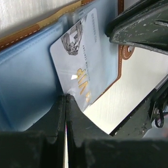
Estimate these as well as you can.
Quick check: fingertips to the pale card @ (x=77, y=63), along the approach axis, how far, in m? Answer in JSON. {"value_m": 0.018}
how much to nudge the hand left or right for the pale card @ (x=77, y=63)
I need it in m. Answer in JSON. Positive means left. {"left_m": -0.008}
